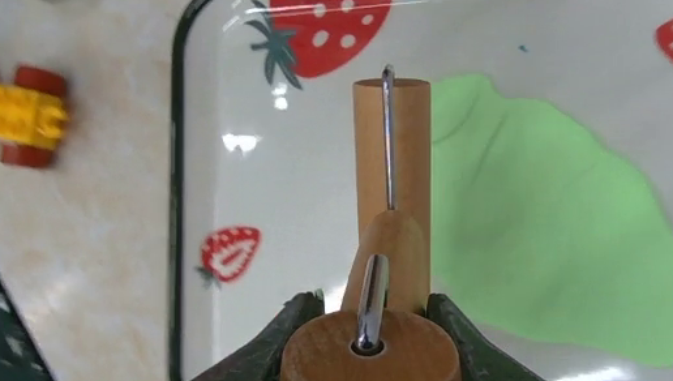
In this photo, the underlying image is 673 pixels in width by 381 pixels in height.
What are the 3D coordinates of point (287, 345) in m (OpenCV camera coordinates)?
(-0.008, 0.027, 0.097)

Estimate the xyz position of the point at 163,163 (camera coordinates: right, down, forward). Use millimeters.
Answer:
(-105, -16, 357)

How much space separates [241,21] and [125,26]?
0.275 feet

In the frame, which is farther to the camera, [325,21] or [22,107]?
[22,107]

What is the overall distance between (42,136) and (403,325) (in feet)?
1.08

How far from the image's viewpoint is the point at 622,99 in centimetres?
27.0

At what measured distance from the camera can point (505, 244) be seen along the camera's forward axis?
0.28 m

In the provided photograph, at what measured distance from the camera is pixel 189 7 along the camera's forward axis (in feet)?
1.12

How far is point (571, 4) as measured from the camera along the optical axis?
0.28 meters

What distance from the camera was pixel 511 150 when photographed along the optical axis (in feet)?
0.93

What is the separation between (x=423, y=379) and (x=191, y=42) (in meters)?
0.30

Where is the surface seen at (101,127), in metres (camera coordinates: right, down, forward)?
(-0.148, -0.039, 0.375)

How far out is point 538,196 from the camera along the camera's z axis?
0.913ft

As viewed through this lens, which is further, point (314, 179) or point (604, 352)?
point (314, 179)

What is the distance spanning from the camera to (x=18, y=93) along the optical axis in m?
0.36

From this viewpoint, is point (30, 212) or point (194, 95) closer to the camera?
point (194, 95)

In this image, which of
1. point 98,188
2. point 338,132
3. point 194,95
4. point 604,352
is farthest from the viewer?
point 98,188

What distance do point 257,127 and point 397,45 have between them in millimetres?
93

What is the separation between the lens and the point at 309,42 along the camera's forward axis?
12.93 inches

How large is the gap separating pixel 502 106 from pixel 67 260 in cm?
28.7

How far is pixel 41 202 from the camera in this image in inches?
15.24

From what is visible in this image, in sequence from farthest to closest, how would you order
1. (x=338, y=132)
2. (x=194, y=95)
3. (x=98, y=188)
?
(x=98, y=188)
(x=194, y=95)
(x=338, y=132)

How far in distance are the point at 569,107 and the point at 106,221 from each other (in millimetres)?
284
